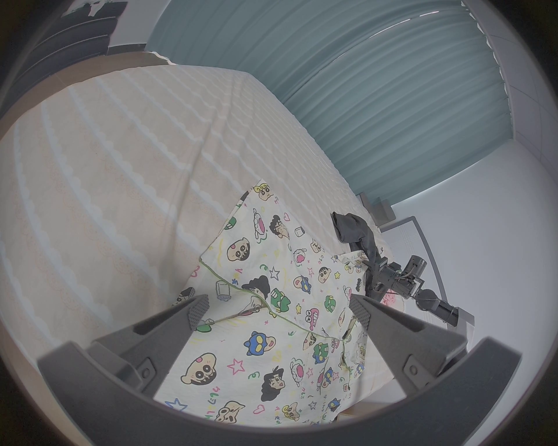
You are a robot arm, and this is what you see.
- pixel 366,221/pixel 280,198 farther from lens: pixel 366,221
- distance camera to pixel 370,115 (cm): 99.3
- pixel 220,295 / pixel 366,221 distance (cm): 128.0
